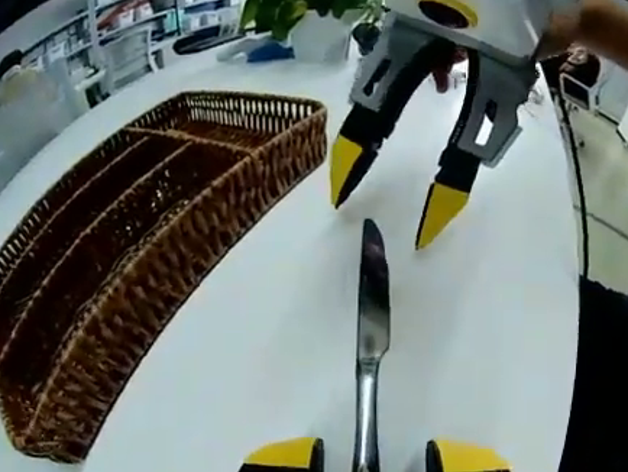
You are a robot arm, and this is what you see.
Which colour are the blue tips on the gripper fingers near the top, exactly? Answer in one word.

Yellow

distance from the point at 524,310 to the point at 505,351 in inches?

Around 1.5 in, point to point.

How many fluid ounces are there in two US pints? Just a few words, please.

32 US fluid ounces

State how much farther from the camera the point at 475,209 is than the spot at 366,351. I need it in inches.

3.1 in behind.

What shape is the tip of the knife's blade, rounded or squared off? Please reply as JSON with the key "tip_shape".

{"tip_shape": "rounded"}

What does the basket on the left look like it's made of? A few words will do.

Woven wicker or rattan

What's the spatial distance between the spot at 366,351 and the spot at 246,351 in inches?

Just about 2.7 in.

